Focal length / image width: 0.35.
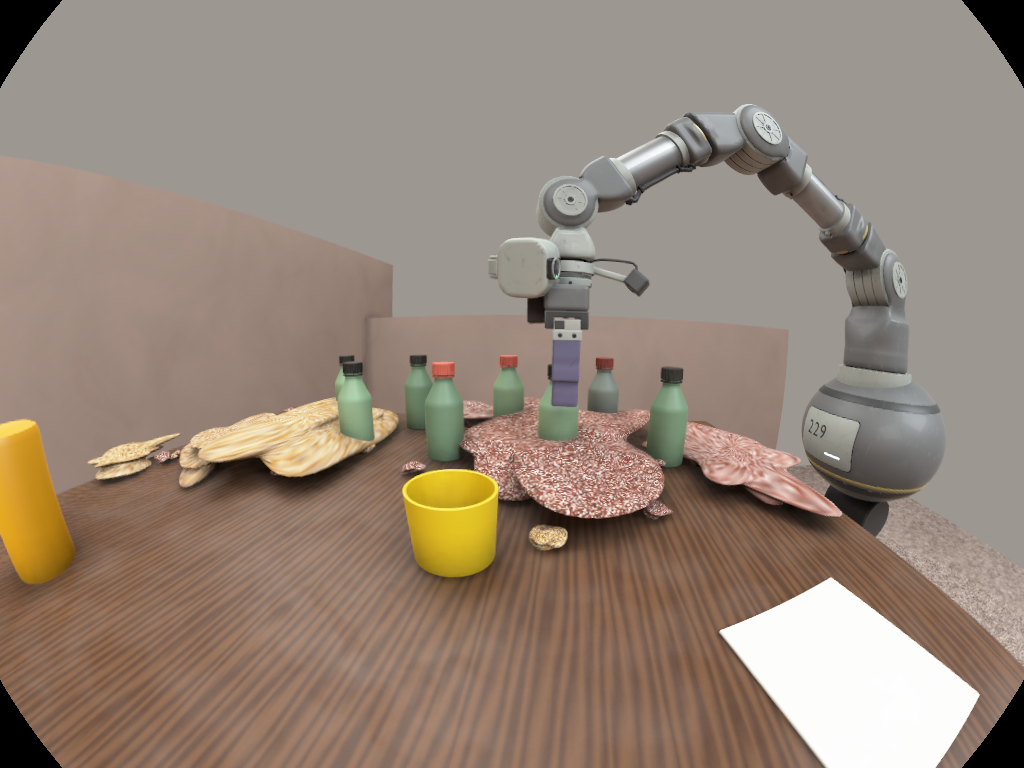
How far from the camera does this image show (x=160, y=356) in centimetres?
61.3

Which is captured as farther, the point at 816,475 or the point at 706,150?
the point at 816,475

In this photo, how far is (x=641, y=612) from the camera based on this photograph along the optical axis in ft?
0.61

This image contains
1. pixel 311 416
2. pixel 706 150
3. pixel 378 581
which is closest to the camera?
pixel 378 581

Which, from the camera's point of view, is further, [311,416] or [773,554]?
[311,416]

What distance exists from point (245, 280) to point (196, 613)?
45.44 inches

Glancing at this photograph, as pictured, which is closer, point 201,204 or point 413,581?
point 413,581

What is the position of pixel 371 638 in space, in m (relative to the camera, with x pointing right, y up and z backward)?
(-0.082, -0.149, -0.160)

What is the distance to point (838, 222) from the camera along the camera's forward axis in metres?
0.36

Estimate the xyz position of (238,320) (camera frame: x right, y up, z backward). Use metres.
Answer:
(-0.893, 0.207, -0.913)

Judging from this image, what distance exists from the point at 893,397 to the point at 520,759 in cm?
68.0

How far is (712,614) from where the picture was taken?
0.17 metres

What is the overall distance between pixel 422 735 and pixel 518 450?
0.32 meters

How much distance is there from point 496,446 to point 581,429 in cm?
11.7

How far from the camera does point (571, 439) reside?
436 millimetres

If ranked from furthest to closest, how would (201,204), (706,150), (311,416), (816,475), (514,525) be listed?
(816,475) → (201,204) → (311,416) → (706,150) → (514,525)

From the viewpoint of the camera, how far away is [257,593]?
17.4cm

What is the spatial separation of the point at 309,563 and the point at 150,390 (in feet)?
2.83

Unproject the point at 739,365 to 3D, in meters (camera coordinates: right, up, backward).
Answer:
(1.204, 0.098, -1.622)

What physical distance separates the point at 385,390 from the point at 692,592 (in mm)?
1844

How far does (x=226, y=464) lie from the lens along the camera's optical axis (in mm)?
381

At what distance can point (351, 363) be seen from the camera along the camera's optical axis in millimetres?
464

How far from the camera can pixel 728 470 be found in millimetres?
342
